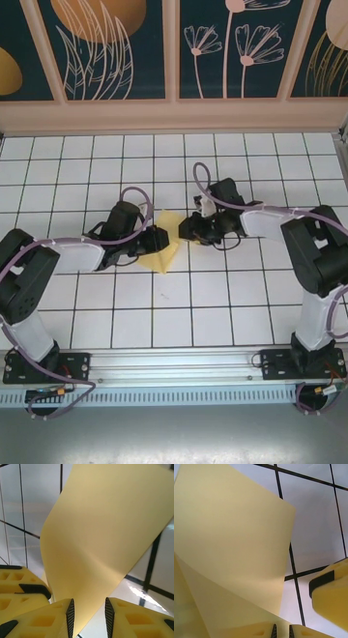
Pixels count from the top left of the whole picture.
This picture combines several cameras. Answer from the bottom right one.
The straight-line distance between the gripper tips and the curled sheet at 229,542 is 7.0 cm.
